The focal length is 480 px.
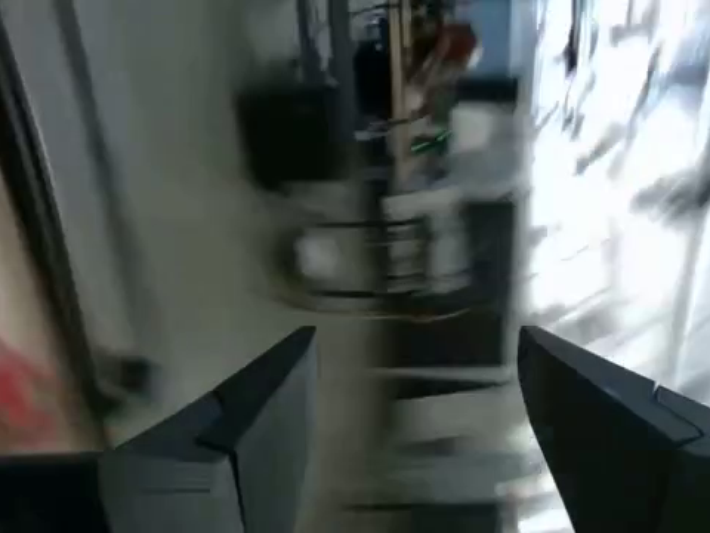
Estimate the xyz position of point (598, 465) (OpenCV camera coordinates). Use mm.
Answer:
(39, 32, 74)

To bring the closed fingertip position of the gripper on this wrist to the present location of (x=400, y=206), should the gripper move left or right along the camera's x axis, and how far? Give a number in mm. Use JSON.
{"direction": "right", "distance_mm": 297}

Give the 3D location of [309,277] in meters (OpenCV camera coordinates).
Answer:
(-0.317, 0.078, 3.498)

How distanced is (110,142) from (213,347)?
985mm

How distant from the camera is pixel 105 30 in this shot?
160.8cm

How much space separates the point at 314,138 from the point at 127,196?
1155mm

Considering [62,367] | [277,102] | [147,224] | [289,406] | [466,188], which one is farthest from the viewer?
[466,188]

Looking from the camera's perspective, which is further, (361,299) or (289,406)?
(361,299)

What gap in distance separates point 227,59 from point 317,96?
0.47 metres

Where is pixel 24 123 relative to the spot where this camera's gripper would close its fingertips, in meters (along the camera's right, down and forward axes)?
(-0.258, -0.122, 0.256)

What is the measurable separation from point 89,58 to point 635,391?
72.09 inches

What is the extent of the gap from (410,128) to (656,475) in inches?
116.79

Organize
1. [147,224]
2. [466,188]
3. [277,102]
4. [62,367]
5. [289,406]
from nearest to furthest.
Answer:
[289,406] → [62,367] → [147,224] → [277,102] → [466,188]

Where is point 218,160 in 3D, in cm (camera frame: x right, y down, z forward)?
(-63.6, -49.6, 229.9)

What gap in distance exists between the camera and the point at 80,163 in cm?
148.9

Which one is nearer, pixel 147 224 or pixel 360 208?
pixel 147 224

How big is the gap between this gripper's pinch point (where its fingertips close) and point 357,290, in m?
3.47

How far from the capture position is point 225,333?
232.3cm

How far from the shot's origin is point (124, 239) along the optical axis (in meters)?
1.67

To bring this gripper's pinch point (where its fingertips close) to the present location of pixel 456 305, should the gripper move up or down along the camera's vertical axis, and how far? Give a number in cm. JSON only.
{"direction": "down", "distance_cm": 26.5}

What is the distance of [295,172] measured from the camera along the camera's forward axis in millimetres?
2685

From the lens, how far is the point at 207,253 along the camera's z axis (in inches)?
86.17

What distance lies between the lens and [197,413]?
0.219 ft

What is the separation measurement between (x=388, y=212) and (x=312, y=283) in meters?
0.76

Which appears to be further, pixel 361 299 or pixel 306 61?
pixel 361 299

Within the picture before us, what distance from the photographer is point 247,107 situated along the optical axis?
2.58m

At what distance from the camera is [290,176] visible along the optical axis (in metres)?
2.70
